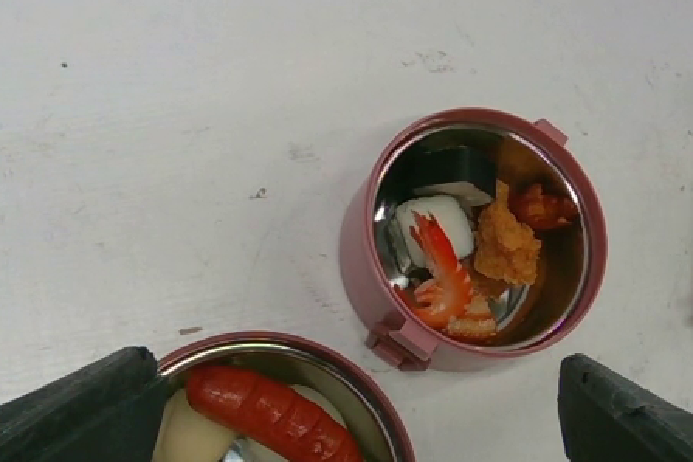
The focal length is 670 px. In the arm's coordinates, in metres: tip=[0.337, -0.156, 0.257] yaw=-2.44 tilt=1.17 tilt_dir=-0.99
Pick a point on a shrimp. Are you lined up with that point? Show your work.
Shrimp: pixel (444, 295)
Going straight down, the gripper lands at: (271, 417)
Error right in the picture ≈ 0.102 m
Error up in the picture ≈ 0.077 m
Picture right, in the arm's axes = (cos(yaw), sin(yaw)) = (cos(-2.44), sin(-2.44)) = (-0.764, -0.645)
Picture up, in the arm's axes = (-sin(yaw), cos(yaw)) = (0.645, -0.764)
Move = error right · picture right + error up · picture up = 0.102 · (-0.764, -0.645) + 0.077 · (0.645, -0.764) = (-0.028, -0.125) m
Goal = tip + move = (0.337, -0.156) + (-0.028, -0.125) = (0.309, -0.281) m
Distance to move = √((-0.028)² + (-0.125)²) = 0.128 m
Lined up (within 0.02 m)? 0.128 ≥ 0.02, so no
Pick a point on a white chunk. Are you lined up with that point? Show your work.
White chunk: pixel (439, 208)
Going straight down, the gripper lands at: (271, 417)
Error right in the picture ≈ 0.098 m
Error up in the picture ≈ 0.130 m
Picture right, in the arm's axes = (cos(yaw), sin(yaw)) = (cos(-2.44), sin(-2.44)) = (-0.764, -0.645)
Picture up, in the arm's axes = (-sin(yaw), cos(yaw)) = (0.645, -0.764)
Move = error right · picture right + error up · picture up = 0.098 · (-0.764, -0.645) + 0.130 · (0.645, -0.764) = (0.009, -0.163) m
Goal = tip + move = (0.337, -0.156) + (0.009, -0.163) = (0.346, -0.319) m
Distance to move = √(0.009² + (-0.163)²) = 0.163 m
Lined up (within 0.02 m)? 0.163 ≥ 0.02, so no
